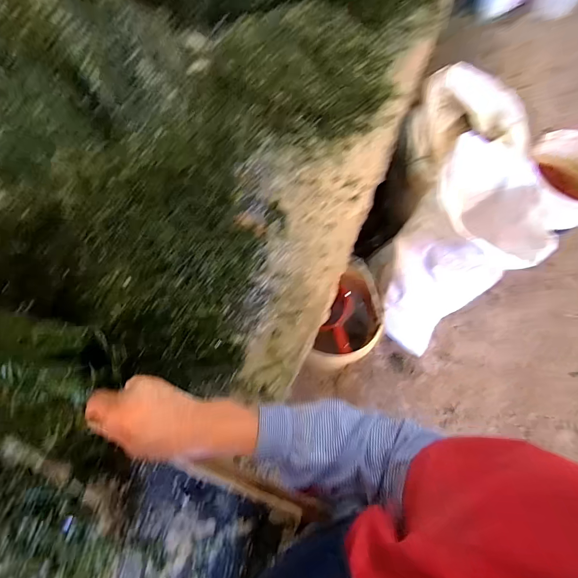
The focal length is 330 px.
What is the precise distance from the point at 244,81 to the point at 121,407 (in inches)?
27.26

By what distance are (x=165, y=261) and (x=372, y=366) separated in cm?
98.4

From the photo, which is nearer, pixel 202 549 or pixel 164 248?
pixel 202 549

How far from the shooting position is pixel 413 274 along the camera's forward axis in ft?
2.965

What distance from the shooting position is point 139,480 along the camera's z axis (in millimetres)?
391

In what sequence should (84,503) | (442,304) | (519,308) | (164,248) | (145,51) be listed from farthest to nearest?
(519,308) > (442,304) > (145,51) > (164,248) > (84,503)

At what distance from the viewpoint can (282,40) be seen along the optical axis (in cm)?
69.5

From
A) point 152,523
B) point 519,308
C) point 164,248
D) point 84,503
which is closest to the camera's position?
point 84,503

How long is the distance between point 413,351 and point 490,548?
123.1 centimetres

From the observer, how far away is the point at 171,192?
593 mm

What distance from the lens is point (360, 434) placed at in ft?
1.033

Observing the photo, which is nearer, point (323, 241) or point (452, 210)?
point (323, 241)

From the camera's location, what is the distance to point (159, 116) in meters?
0.719

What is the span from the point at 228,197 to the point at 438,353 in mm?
1124

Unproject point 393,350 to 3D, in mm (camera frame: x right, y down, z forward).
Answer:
(411, 244, 1298)

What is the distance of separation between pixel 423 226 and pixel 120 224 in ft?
2.192

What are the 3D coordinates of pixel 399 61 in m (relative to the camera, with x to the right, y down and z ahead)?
(0.266, -0.549, 0.809)

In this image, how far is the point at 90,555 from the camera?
344mm

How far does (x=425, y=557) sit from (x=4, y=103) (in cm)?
77.2

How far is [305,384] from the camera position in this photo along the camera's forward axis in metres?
1.292

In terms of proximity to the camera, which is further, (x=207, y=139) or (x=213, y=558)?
(x=207, y=139)

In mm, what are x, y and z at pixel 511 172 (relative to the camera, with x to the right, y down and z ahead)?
(582, -303, 874)

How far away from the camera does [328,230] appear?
2.075 ft
